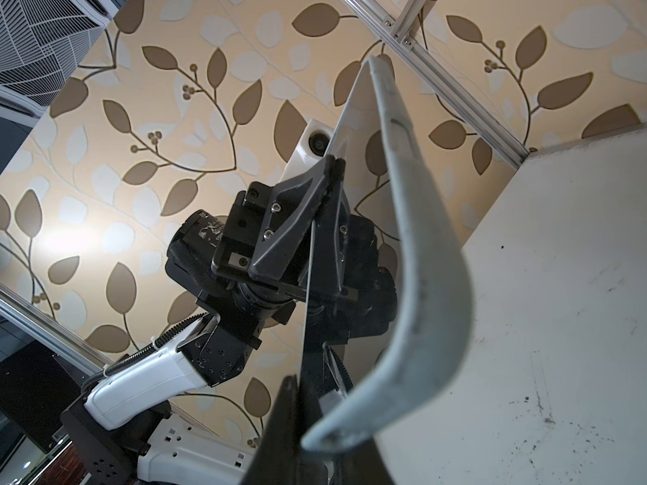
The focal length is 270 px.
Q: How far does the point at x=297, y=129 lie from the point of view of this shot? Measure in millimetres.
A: 649 mm
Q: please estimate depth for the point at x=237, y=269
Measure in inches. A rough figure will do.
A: 8 in
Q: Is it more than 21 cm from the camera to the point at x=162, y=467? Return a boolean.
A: True
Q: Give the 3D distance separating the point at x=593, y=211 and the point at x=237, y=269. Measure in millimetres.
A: 524 mm
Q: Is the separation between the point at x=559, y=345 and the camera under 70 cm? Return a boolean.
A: True
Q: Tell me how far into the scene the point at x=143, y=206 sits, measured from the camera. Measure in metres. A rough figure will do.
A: 0.61 m
